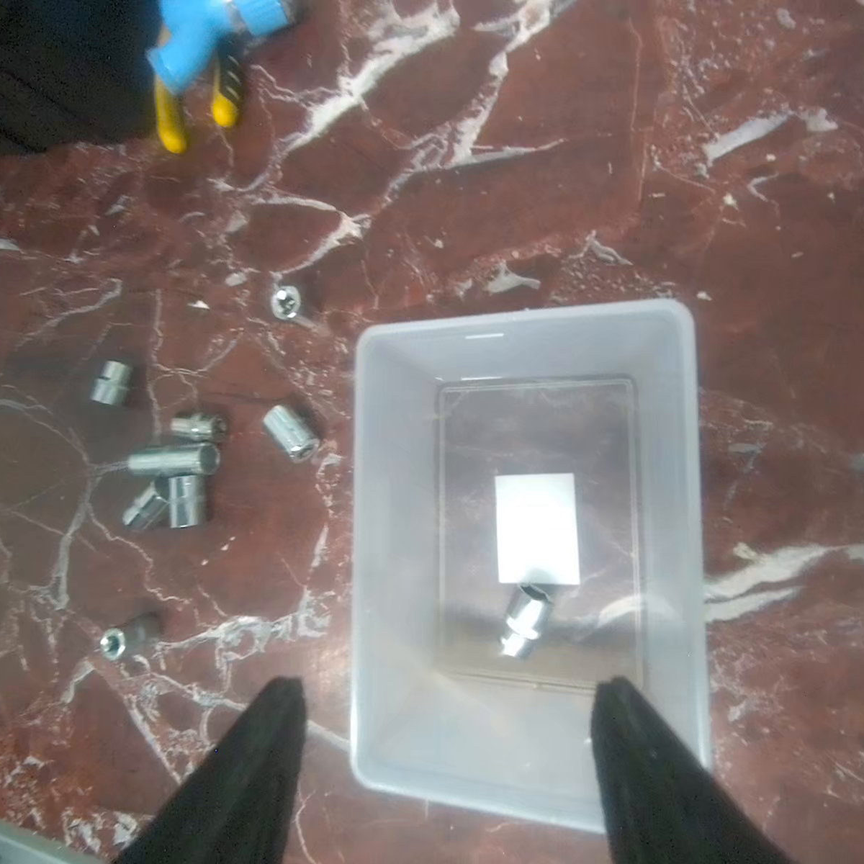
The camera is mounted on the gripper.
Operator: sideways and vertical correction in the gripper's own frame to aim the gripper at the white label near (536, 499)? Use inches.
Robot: 1.6 to the right, 1.5 down
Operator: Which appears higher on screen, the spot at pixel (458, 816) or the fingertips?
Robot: the fingertips
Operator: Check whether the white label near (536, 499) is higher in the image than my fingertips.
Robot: yes
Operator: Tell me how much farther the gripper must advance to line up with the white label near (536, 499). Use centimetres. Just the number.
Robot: 12.2
